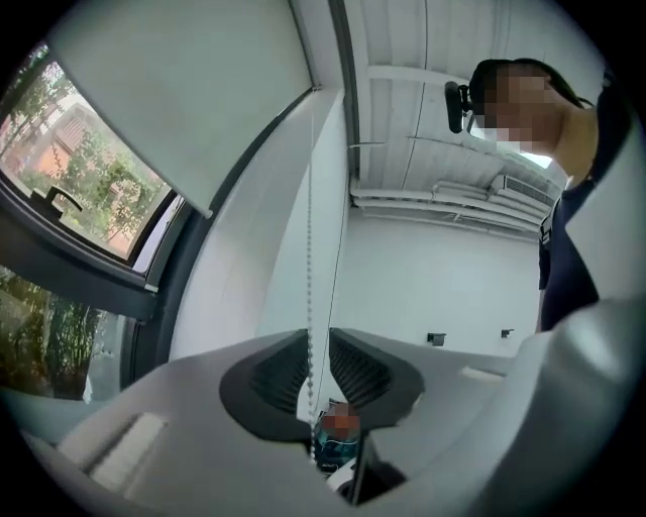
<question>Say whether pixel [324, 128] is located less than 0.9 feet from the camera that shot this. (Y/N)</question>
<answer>N</answer>
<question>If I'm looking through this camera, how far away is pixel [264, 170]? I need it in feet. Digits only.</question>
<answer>1.3</answer>
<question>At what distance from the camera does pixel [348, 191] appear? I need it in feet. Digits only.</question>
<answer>5.5</answer>
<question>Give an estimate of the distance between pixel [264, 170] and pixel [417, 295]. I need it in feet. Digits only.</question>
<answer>6.0</answer>
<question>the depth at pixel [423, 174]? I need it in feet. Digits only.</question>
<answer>5.1</answer>
